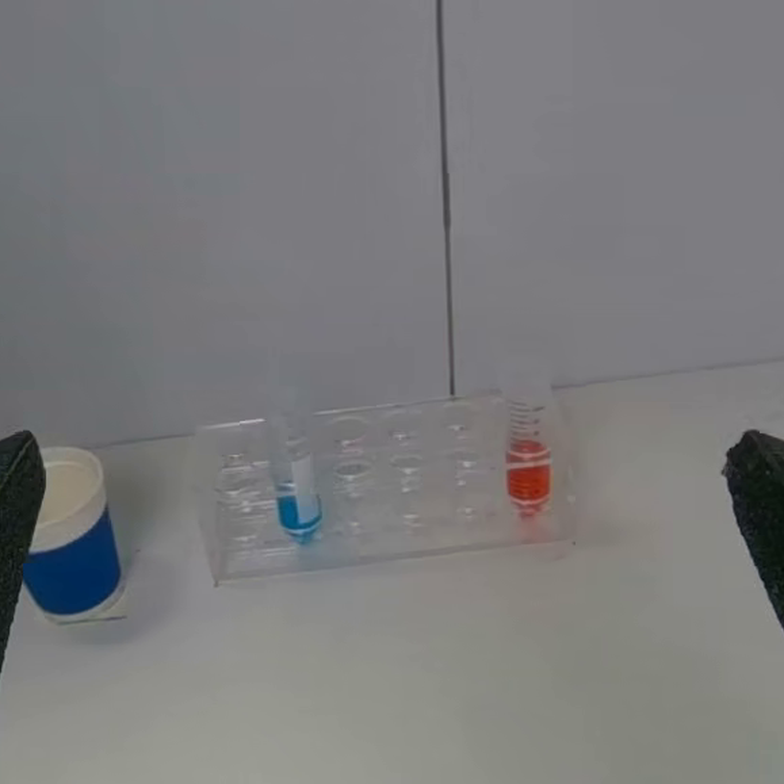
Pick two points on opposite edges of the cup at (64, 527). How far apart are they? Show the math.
True size ≈ 11.3 cm
Opposite edges: (52, 448), (79, 621)
Apparent size = √((79 − 52)² + (621 − 448)²) = 175 px
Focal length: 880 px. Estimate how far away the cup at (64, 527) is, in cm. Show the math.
Distance = focal length × true size / apparent size = 880 × 11.3 / 175 = 56.8 cm
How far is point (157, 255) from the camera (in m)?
0.625
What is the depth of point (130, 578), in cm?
59.2
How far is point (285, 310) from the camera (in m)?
0.658
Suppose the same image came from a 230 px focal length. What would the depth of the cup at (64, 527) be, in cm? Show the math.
Distance = focal length × true size / apparent size = 230 × 11.3 / 175 = 14.9 cm
